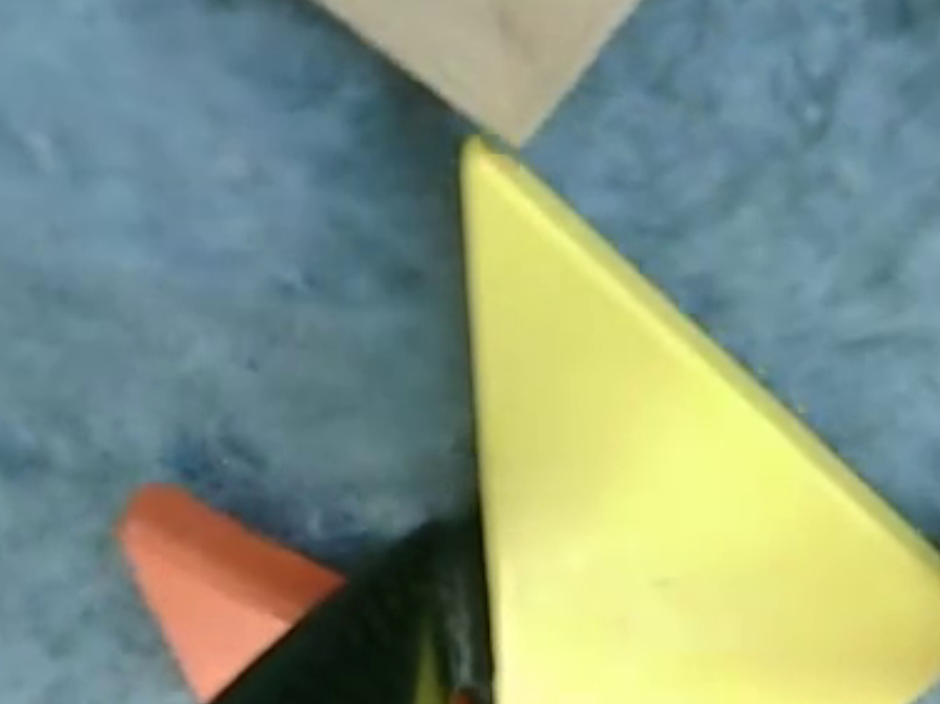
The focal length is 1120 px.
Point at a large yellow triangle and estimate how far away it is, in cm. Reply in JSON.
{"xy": [717, 608], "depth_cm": 11.0}
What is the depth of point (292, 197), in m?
0.104
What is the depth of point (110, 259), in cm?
10.7
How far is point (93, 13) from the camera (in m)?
0.098
